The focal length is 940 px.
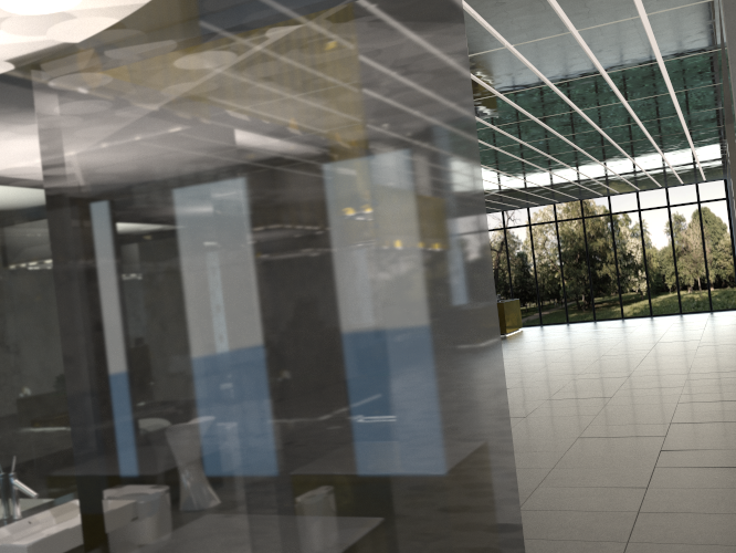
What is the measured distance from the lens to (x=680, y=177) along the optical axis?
42987mm

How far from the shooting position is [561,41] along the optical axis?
1478 centimetres

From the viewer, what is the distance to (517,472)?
1317 centimetres

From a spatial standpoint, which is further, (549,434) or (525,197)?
(525,197)

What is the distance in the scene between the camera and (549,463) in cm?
1364

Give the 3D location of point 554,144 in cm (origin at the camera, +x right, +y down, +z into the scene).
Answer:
(468, -342, 2648)

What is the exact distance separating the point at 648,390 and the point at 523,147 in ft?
26.6

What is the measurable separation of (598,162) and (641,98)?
39.1ft

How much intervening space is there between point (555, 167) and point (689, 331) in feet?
28.1

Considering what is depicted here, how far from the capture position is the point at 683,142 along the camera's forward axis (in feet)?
98.5

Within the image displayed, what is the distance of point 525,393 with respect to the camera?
868 inches

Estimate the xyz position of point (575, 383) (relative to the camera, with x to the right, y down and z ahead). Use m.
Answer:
(4.57, 2.47, 23.17)

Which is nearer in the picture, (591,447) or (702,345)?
(591,447)

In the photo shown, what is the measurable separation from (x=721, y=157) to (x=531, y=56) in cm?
2293

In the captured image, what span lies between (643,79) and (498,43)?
5495mm

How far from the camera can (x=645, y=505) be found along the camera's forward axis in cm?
1093

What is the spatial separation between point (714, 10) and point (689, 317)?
31905mm

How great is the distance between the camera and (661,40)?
51.7 feet

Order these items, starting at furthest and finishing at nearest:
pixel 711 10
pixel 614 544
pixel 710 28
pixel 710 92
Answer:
pixel 710 92 > pixel 710 28 > pixel 711 10 > pixel 614 544

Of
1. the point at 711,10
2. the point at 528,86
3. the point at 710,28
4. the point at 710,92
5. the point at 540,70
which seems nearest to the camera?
the point at 711,10

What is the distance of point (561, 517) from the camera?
10.6 metres

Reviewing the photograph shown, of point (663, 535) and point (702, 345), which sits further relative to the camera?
point (702, 345)

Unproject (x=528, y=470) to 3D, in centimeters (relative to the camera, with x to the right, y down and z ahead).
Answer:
(205, 259, 1327)
